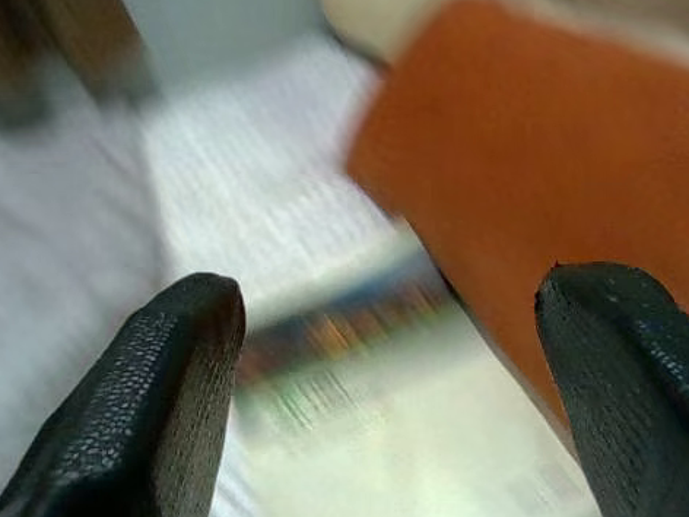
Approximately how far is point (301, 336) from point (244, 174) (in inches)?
11.91

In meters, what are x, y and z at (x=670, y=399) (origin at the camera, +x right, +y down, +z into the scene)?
(0.035, 0.015, 0.064)

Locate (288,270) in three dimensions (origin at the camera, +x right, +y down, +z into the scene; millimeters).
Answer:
(-52, 12, 552)

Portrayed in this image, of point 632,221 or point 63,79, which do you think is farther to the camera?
point 63,79

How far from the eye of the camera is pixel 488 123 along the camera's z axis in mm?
433

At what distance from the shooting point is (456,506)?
34.8cm

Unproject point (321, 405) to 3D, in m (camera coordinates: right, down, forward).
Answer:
(-0.016, 0.103, 0.421)

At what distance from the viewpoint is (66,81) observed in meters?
0.969

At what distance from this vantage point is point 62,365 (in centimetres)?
44.2

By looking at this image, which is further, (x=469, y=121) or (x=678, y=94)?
(x=469, y=121)

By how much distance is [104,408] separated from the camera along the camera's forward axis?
0.063m

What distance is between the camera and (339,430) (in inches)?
15.83

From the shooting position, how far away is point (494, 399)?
0.396 m

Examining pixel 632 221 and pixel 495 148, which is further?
pixel 495 148

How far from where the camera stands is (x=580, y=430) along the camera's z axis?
90mm

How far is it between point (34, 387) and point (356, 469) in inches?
9.37

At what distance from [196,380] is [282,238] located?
52.3cm

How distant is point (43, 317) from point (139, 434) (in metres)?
0.550

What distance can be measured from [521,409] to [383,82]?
0.356 metres

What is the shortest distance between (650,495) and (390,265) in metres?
0.455

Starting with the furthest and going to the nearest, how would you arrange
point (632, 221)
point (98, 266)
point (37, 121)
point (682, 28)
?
point (37, 121) > point (98, 266) > point (682, 28) > point (632, 221)

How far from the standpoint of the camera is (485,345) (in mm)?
434

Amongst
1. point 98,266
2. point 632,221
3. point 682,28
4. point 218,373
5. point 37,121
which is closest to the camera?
point 218,373
